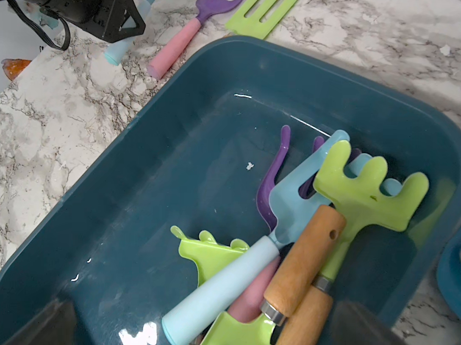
Q1. From the camera's point of view, which way should the gripper move to get away from the wooden handle at (299, 337), left or right?
A1. left

Q2. In this photo, which edge of the pink handle at (169, 53) faces toward the wooden handle at (299, 337): right or left?
A2. right

Q3. Suppose the wooden handle at (299, 337) and the pink handle at (169, 53) were aligned directly in front of the lens, one behind the other. Which would hide the other, the wooden handle at (299, 337) or the pink handle at (169, 53)?
A3. the wooden handle

Q4. If this picture were projected onto a screen, which side would the dark teal storage box at (98, 256) be on for the audience in front: left or right?
A4. left

Q5. Stretching a string straight from the camera to each, which of the pink handle at (169, 53) or the wooden handle at (299, 337) needs less string?
A5. the wooden handle

